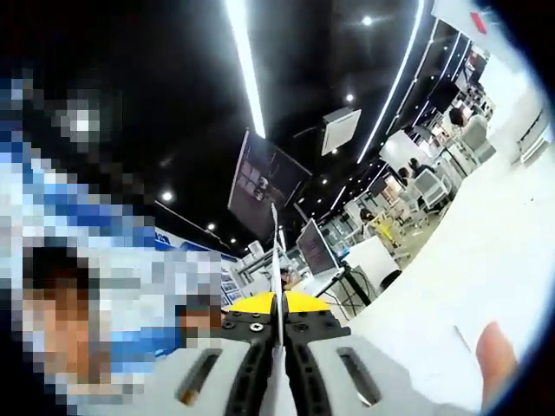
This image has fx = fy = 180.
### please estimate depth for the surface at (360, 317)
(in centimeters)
45.6 centimeters

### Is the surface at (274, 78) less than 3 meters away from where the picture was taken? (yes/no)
Yes

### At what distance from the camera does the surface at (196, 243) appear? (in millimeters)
3541 millimeters

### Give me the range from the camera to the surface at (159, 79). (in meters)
1.145 meters

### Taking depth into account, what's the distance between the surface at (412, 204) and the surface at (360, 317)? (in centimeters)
350.0 centimeters

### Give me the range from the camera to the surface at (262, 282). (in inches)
172.0 inches

